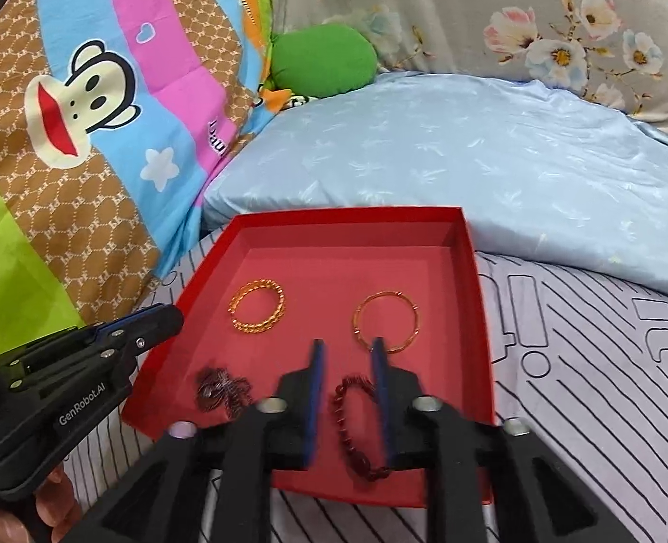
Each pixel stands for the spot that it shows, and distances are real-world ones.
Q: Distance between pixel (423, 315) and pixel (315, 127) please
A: ~446 mm
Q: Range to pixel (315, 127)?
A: ~528 mm
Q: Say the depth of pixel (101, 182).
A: ~270 mm
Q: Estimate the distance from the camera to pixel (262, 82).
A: ~597 mm
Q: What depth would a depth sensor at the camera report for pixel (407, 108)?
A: ~552 mm
